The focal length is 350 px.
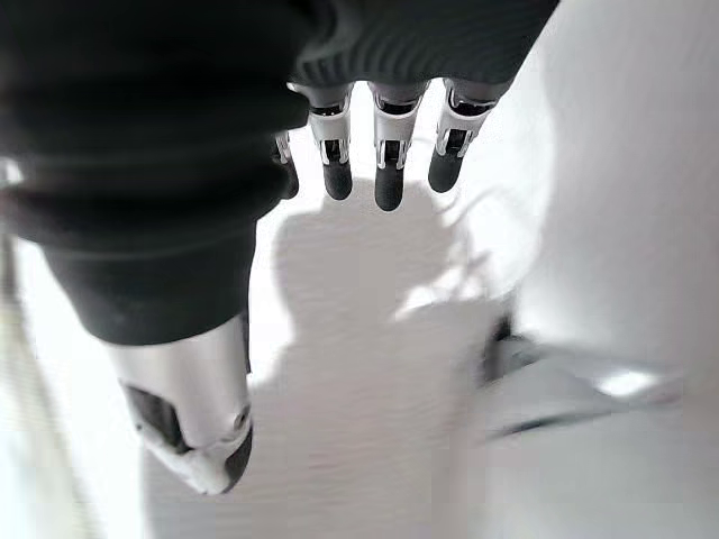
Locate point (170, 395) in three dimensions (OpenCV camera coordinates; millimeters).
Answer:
(-33, 21, 68)

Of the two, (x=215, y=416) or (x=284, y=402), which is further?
(x=284, y=402)

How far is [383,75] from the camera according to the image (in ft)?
0.24

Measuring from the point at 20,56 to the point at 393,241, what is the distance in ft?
0.85

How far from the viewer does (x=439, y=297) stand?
310mm

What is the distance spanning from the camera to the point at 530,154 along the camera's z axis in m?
0.30

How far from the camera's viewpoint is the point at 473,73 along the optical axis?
74mm

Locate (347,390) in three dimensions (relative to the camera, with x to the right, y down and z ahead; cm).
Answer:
(0.4, 8.5, 29.0)

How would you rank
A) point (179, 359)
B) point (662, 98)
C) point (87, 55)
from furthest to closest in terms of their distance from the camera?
point (662, 98)
point (179, 359)
point (87, 55)

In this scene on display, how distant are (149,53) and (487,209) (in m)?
0.31

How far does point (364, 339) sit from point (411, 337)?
0.04 m

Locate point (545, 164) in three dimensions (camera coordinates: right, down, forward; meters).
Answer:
(0.175, -0.105, 0.307)

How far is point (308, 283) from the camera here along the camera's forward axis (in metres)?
0.27

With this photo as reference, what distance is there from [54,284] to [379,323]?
21.7 cm

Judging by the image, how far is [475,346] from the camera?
0.33 meters

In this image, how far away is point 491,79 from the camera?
7.7 cm

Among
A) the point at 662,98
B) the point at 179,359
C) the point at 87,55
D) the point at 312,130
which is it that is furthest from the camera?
the point at 662,98

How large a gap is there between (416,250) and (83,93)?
26.8cm

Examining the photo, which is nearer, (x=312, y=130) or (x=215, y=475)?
(x=215, y=475)

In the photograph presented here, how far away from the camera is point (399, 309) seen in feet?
0.98

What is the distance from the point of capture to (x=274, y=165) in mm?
61
